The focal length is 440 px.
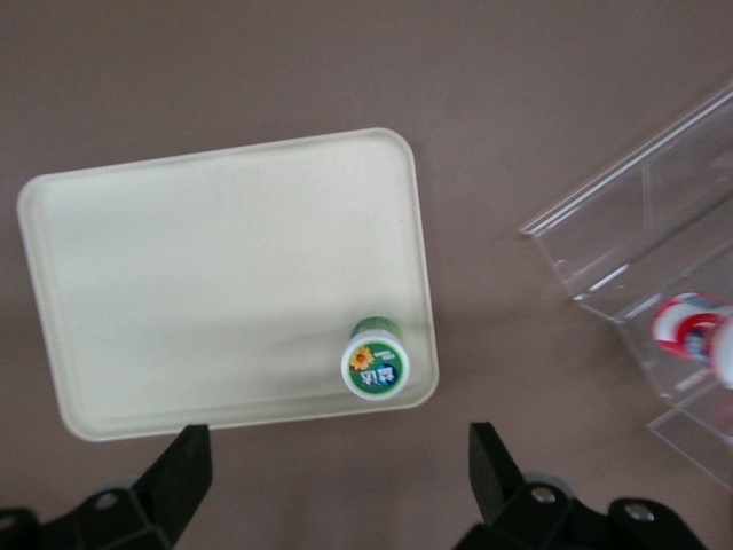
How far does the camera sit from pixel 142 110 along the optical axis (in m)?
0.425

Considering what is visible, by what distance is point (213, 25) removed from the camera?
16.33 inches

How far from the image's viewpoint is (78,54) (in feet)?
1.382

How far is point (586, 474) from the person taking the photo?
449 mm

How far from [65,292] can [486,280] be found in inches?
16.67

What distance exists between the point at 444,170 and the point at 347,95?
4.59 inches

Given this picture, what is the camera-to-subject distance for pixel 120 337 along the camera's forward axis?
0.447m

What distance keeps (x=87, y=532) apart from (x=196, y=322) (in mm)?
377

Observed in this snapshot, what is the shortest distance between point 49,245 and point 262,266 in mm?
218

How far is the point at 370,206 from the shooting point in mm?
425

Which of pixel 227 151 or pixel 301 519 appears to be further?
pixel 301 519

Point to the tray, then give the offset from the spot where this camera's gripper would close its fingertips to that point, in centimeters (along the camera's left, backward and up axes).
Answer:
[229, 287], offset (13.1, -28.3, 4.2)

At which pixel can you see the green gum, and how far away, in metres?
[376,364], 0.331 metres

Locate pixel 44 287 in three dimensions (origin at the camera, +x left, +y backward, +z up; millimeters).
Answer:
(333, -445, -12)

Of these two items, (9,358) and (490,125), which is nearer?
(490,125)

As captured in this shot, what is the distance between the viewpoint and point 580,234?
1.396 ft

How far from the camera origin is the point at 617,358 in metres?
0.435

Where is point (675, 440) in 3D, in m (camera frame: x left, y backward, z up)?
(-0.306, -0.441, -0.166)

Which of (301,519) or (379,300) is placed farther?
(301,519)
